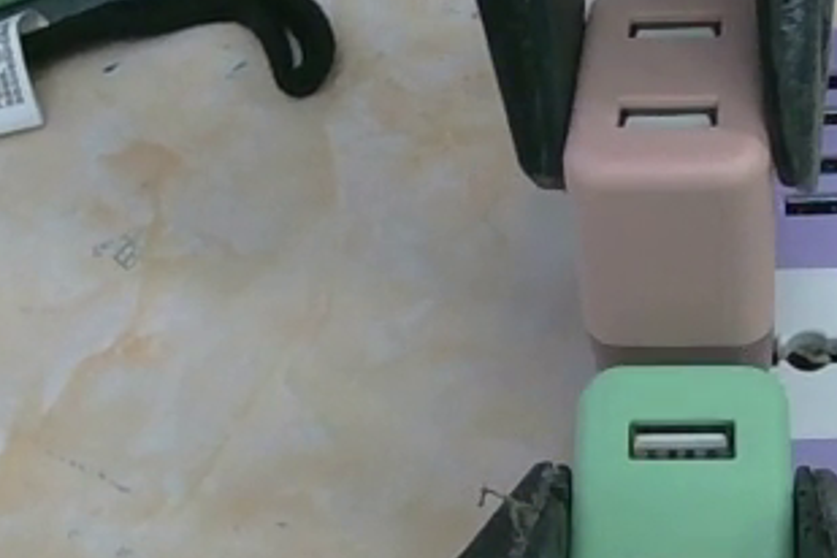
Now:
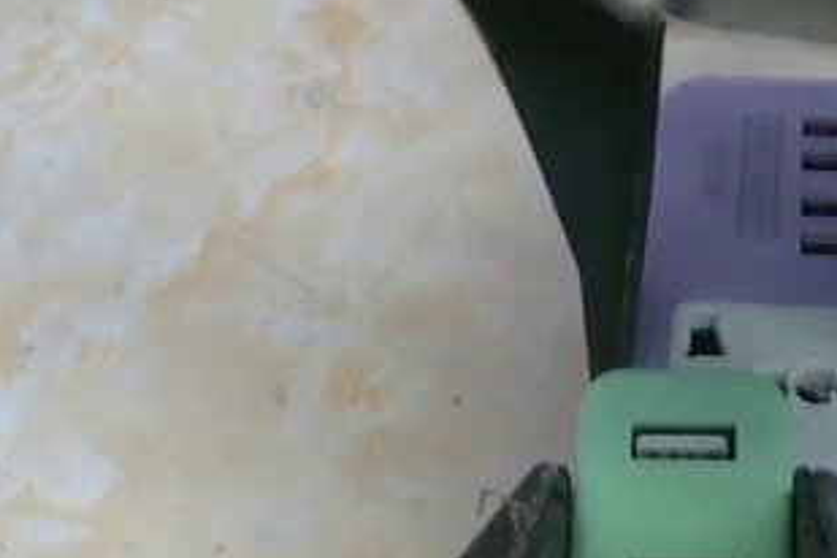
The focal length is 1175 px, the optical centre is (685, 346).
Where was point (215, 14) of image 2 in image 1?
[15, 167]
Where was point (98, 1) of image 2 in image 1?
out of view
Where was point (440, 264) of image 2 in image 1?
[266, 441]
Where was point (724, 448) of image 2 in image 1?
moved
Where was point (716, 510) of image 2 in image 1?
moved
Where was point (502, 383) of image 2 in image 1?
out of view
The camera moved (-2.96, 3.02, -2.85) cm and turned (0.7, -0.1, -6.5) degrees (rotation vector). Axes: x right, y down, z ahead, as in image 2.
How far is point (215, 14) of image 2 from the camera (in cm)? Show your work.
Same point in image 1: (15, 167)
Lens distortion: small
Without the rotation = (15, 167) rotated by (-0.7, 0.1, 6.5) degrees = (43, 108)
Disparity in x = 43 − 215 = -172 px
Pixels from centre = 43 − 685 = -642 px
Depth = (focal length × move right − pixels from centre × move ahead) / disparity = (1175 × (-2.96) − (-642) × (-2.85)) / (-172) = (-3478 − 1829.7) / (-172) = -5307.7 / (-172) = 30.9 cm
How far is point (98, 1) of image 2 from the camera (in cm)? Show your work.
Same point in image 1: out of view, so can't triangulate
Depth ≈ 30.9 cm
